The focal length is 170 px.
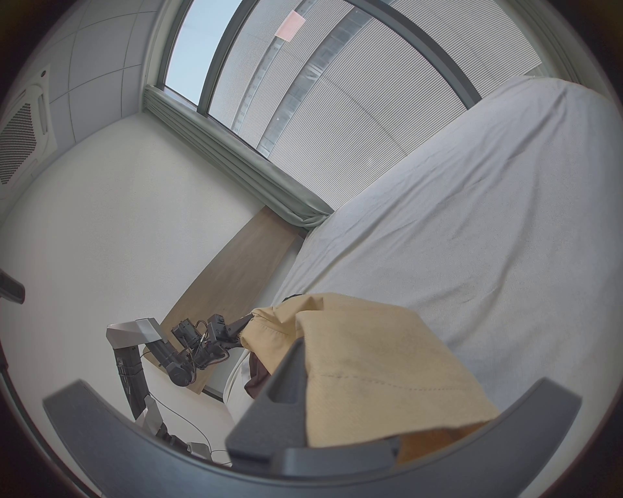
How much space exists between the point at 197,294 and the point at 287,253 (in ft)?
2.534

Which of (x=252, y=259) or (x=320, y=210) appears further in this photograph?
(x=320, y=210)

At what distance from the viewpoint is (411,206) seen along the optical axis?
50.9cm

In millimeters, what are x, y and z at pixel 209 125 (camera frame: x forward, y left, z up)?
(1094, 866, 1053)

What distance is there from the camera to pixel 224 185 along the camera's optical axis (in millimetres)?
1360

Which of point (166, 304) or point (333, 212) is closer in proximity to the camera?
point (166, 304)

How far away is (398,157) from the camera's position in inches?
39.20

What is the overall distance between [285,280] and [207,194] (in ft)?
3.184

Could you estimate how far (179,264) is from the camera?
0.918 m

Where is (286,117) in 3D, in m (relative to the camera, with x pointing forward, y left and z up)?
(1.041, 0.186, 0.977)

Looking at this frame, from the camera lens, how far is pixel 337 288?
56.9cm

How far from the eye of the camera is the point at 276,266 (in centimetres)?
126.6

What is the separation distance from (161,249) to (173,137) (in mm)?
1278

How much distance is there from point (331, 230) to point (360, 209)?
0.264 metres

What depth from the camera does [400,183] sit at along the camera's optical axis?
2.312 feet

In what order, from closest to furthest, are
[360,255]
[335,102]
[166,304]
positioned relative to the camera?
1. [360,255]
2. [166,304]
3. [335,102]

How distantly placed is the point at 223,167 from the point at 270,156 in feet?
1.427

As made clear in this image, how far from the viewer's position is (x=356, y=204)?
40.73 inches

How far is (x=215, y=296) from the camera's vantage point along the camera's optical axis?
3.086 ft

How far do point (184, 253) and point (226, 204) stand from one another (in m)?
0.546

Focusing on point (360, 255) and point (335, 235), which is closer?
point (360, 255)

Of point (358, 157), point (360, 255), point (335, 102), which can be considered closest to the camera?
point (360, 255)

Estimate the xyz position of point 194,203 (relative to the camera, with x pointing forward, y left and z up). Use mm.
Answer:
(1145, 920, 364)
